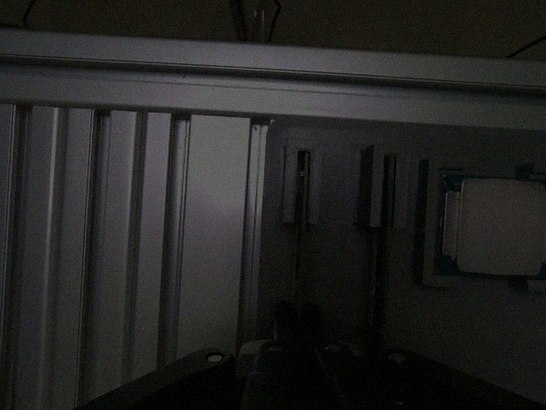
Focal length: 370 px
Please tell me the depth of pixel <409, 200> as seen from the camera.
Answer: roughly 170 millimetres
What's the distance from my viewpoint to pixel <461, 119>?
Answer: roughly 180 millimetres
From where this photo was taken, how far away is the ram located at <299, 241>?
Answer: roughly 167 millimetres
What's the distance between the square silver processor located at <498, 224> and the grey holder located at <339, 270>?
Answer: roughly 71 millimetres
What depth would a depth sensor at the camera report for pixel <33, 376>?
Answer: roughly 178 millimetres
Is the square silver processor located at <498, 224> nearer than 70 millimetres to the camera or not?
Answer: no
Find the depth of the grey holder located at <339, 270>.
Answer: roughly 172 millimetres
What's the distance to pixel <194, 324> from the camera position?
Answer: roughly 181 millimetres
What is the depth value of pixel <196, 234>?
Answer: roughly 182 millimetres
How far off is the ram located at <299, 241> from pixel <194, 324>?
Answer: roughly 69 millimetres
